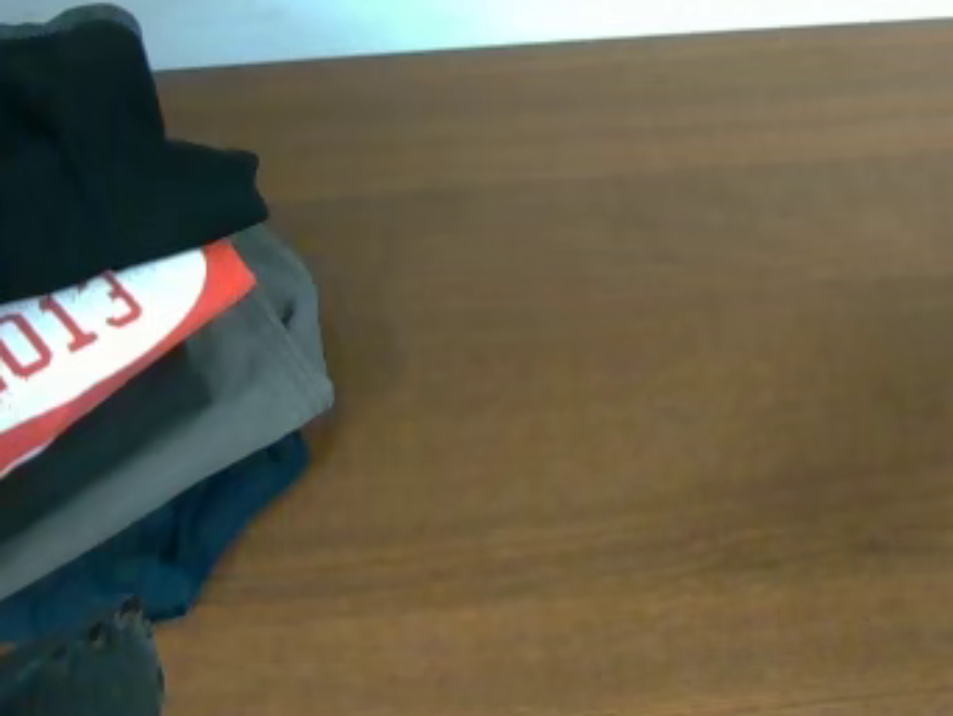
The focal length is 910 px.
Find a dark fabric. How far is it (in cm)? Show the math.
Position in the image: (151, 564)
Edge pixels: (108, 542), (151, 617)
Apparent size = √((151 - 108)² + (617 - 542)²) = 86 px
Physical size ≈ 3.8 cm
Depth = focal length · physical size / apparent size = 910 · 3.8 / 86 = 40.2 cm
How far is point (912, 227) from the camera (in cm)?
55.7
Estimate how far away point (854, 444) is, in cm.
46.4
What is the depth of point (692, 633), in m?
0.404
